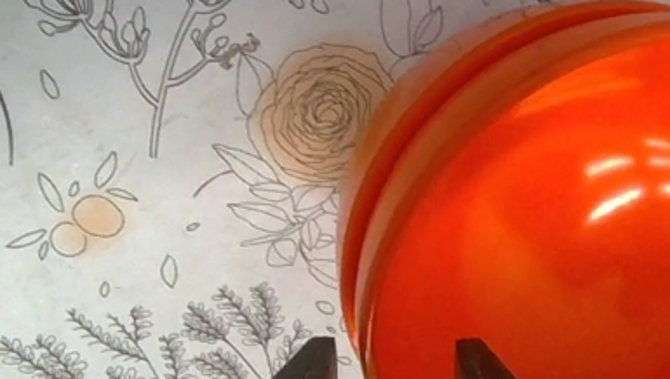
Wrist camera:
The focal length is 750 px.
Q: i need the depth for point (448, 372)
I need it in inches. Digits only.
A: 6.5
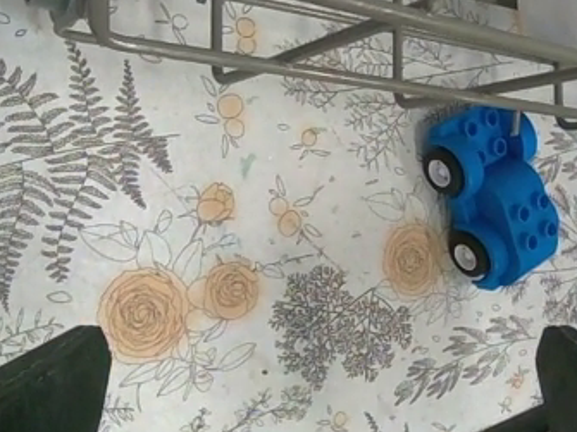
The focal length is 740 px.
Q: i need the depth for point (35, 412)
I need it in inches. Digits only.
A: 4.5
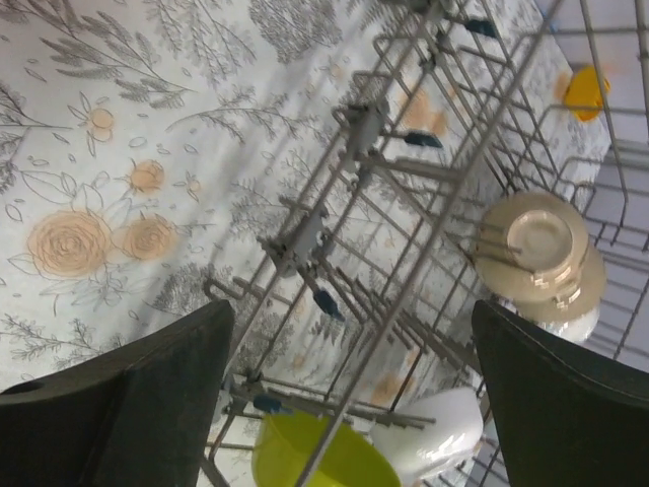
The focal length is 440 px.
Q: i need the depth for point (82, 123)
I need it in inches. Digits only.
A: 9.5
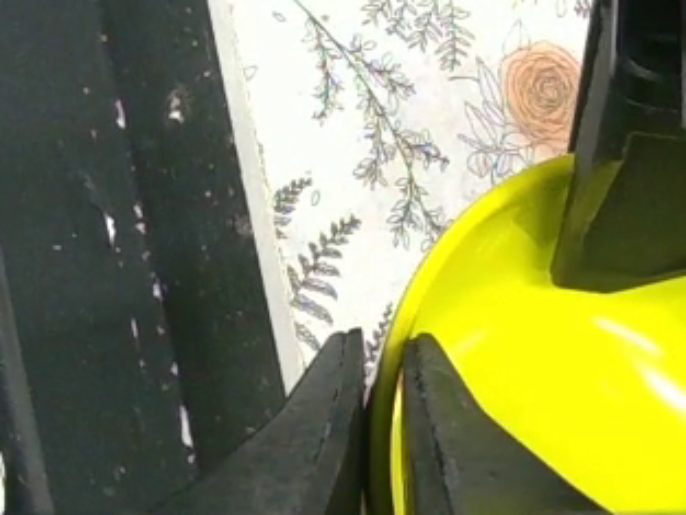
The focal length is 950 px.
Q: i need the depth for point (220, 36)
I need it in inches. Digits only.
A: 11.3
